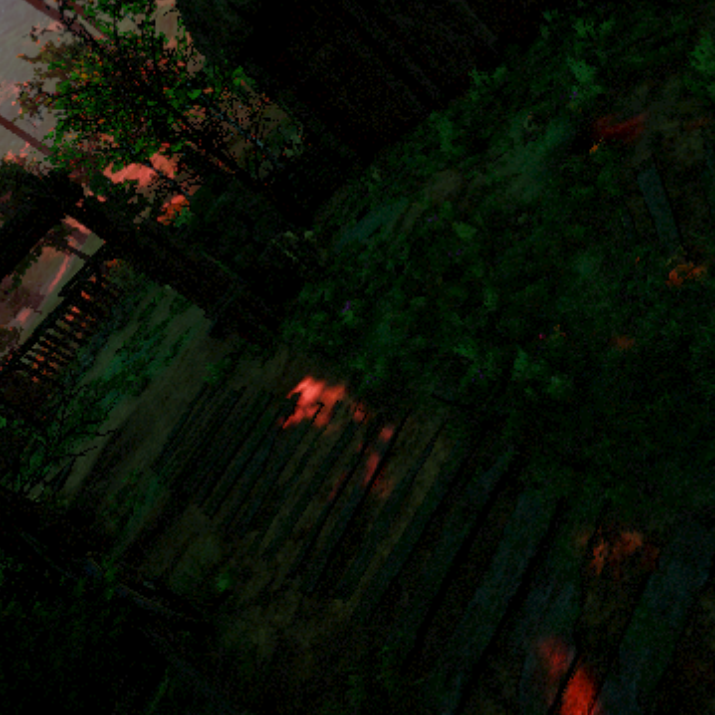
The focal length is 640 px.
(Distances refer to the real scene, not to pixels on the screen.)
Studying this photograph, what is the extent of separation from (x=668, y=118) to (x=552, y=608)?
12.5ft

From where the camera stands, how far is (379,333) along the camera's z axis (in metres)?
6.68

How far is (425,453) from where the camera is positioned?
4965 mm

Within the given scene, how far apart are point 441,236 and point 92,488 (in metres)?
8.58

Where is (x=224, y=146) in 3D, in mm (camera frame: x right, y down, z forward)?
(-1968, -3213, 9551)

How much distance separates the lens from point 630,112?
5.26 m

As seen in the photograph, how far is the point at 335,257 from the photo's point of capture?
875 centimetres

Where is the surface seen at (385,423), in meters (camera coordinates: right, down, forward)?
(0.28, 0.53, 5.71)

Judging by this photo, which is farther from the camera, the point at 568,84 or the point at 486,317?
the point at 568,84

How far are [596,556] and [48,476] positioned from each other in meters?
14.9

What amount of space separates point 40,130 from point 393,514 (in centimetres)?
7862

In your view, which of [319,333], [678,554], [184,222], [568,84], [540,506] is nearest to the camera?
[678,554]

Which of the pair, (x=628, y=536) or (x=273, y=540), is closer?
(x=628, y=536)

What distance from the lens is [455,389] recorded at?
508cm

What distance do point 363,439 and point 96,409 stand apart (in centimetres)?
1262

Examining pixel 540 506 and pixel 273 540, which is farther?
pixel 273 540

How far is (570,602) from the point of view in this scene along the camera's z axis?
10.7ft

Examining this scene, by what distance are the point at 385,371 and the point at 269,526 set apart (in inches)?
68.9

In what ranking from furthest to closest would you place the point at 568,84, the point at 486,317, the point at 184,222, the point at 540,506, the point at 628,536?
the point at 184,222, the point at 568,84, the point at 486,317, the point at 540,506, the point at 628,536

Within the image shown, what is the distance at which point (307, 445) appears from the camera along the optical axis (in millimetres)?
6671

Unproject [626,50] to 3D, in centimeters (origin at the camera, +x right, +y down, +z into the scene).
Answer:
(269, -306, 569)

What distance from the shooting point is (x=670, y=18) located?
5.58 meters

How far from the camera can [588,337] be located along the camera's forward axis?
4049 mm
